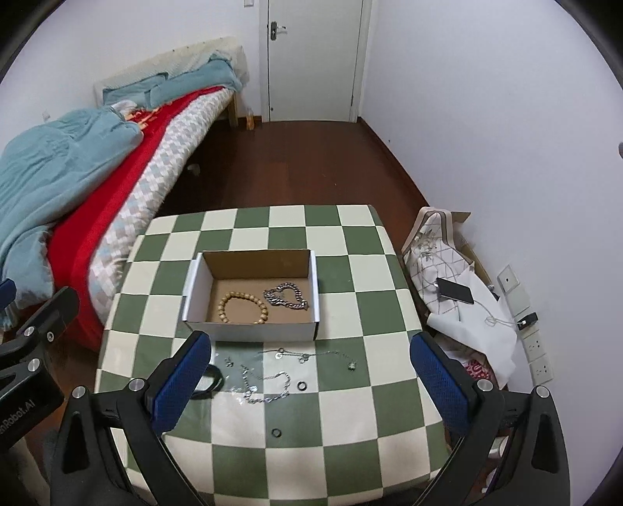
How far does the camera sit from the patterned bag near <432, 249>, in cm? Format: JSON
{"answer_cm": 80}
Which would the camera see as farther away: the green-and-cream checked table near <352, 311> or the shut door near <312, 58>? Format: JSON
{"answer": "shut door"}
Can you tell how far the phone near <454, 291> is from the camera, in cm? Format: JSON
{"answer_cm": 69}
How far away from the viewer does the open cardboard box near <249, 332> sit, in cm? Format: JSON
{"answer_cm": 31}
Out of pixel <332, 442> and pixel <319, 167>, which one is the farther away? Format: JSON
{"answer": "pixel <319, 167>"}
